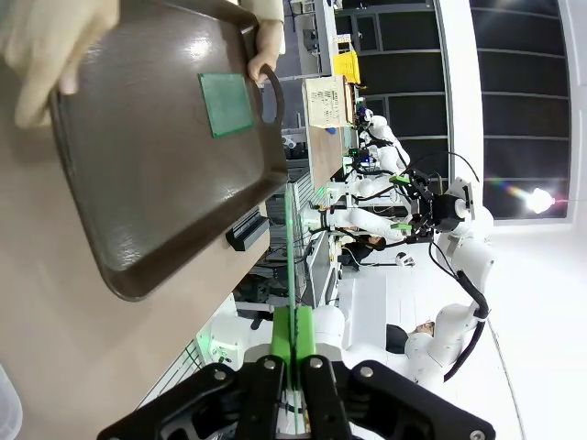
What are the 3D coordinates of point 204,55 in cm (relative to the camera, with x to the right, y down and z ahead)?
(-12.6, -24.1, 41.9)

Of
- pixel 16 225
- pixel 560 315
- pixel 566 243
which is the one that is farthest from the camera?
pixel 566 243

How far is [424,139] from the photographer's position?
15.465ft

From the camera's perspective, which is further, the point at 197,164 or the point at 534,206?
the point at 534,206

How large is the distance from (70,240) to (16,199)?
0.102m

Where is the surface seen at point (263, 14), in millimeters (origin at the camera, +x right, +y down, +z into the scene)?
(-52, -370, 500)

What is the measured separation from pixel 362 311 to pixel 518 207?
3.952 m

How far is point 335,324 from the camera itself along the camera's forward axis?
917 millimetres

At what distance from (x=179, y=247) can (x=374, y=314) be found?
83.24 inches

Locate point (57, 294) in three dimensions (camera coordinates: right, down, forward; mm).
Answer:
(-308, 92, 349)

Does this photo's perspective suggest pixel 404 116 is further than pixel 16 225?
Yes

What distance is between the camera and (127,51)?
289 mm

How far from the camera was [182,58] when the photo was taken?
0.373 metres

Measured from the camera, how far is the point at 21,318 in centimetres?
28.8

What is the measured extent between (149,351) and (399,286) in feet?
12.024

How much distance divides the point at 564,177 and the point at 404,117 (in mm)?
2925

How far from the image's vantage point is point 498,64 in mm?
3893

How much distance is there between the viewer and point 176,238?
351 millimetres

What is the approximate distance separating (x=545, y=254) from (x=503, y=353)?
6.547 feet

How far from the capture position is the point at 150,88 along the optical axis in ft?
1.068

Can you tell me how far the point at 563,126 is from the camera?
381.9 centimetres

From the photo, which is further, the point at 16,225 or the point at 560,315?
the point at 560,315

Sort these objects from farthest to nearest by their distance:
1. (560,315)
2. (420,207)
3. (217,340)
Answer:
1. (560,315)
2. (217,340)
3. (420,207)
